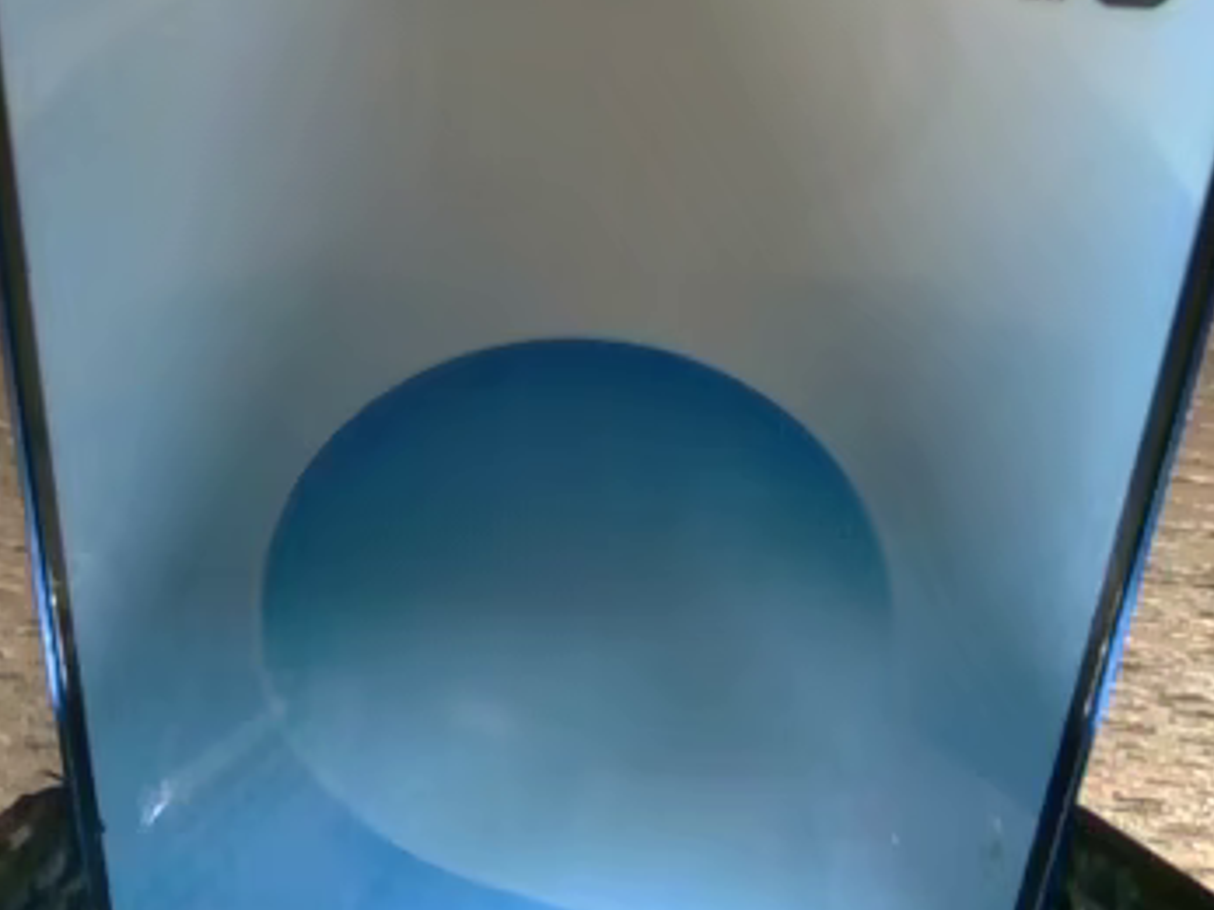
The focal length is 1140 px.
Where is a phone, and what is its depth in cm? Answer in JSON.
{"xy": [610, 197], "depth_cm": 6.6}
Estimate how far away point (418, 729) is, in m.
0.081
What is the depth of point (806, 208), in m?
0.066
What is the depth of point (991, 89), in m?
0.063
